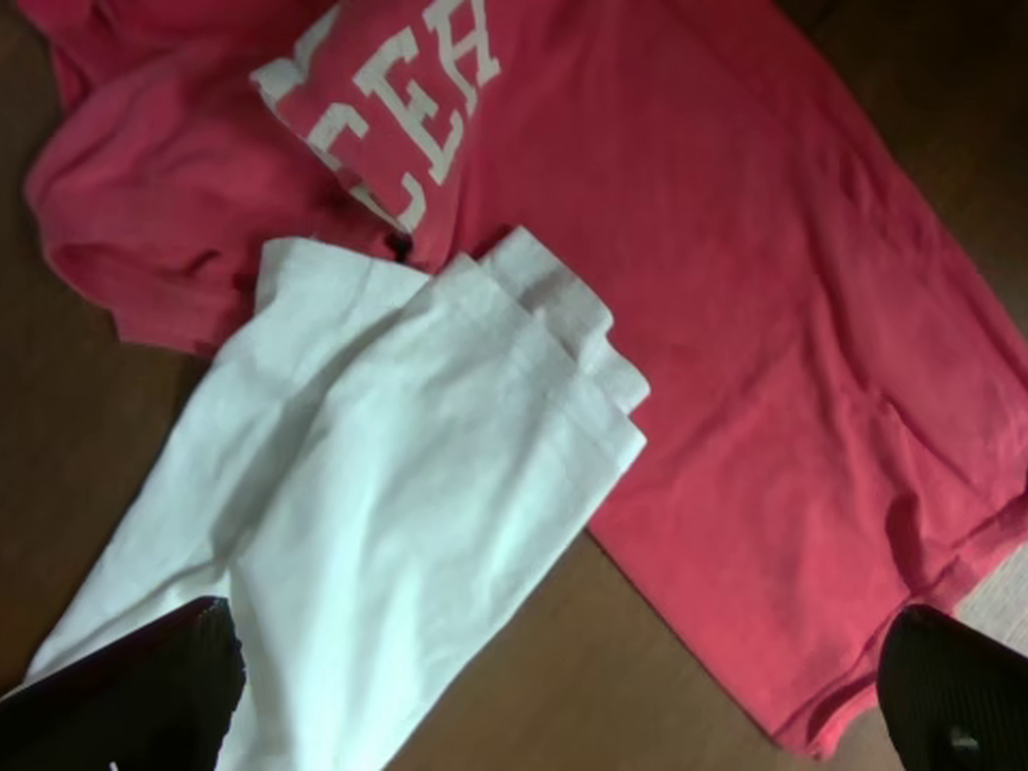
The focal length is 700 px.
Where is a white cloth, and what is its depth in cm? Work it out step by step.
Location: (405, 442)
Edge pixels: (189, 405), (525, 594)
Span in the image = sqrt((525 - 189)**2 + (594 - 405)**2) = 386 px
Real span ~ 17.0 cm
Depth = focal length * real span / span in the image = 700 * 17.0 / 386 = 30.8 cm
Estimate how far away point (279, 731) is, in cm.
29.6
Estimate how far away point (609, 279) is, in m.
0.332
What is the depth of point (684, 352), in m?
0.338
